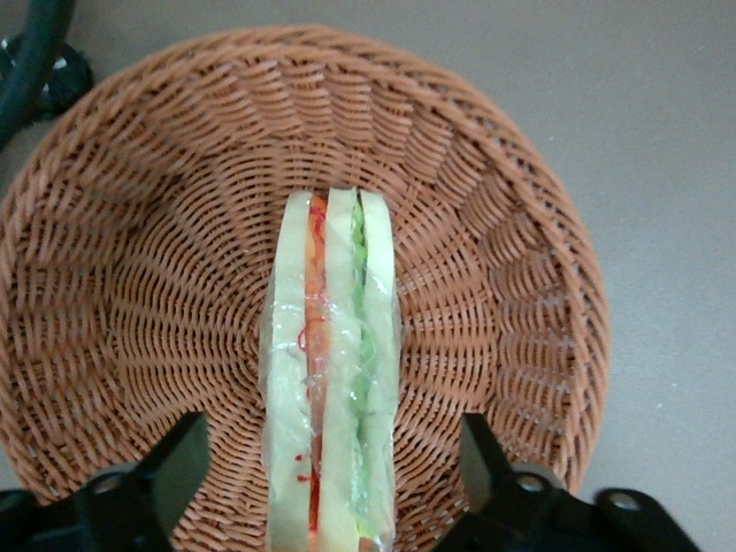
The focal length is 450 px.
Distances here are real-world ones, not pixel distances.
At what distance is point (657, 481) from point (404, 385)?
0.158 metres

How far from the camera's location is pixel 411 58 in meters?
0.183

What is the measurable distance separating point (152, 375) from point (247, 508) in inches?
3.68

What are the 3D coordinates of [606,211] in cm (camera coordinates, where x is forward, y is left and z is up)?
(23.8, -12.6, 3.8)

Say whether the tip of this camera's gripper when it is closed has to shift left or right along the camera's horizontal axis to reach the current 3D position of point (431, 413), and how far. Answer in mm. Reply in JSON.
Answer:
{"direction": "right", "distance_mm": 45}

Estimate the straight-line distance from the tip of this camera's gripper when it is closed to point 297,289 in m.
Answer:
0.054

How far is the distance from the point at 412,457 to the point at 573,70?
22.3 centimetres

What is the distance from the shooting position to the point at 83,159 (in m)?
0.205

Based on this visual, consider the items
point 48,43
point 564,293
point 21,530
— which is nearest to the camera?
point 21,530

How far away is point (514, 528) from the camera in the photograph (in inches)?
3.50

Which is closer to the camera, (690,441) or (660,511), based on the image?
(660,511)

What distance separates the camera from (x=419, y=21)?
235 mm

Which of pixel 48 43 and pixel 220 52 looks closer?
pixel 220 52

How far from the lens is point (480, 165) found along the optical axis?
193 millimetres

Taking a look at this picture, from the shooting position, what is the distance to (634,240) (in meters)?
0.239

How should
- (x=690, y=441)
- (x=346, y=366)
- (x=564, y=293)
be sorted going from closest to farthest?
(x=346, y=366)
(x=564, y=293)
(x=690, y=441)

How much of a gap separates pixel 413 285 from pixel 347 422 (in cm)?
8.9

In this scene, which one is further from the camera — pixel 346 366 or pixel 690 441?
pixel 690 441

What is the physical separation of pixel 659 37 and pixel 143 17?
0.275 meters

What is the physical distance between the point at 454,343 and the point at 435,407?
37 millimetres

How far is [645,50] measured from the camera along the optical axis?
228 millimetres

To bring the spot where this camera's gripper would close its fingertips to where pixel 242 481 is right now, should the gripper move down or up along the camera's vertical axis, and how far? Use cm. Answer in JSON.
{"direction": "down", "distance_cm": 6.1}

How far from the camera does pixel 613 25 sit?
22.8cm

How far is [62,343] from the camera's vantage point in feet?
0.772

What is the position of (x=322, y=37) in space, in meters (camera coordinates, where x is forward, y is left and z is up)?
(0.185, 0.020, 0.102)

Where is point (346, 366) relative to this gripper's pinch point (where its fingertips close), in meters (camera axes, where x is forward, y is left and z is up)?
(0.004, -0.003, 0.021)

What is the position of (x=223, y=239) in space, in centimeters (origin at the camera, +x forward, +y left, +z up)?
(23.6, 7.8, 2.2)
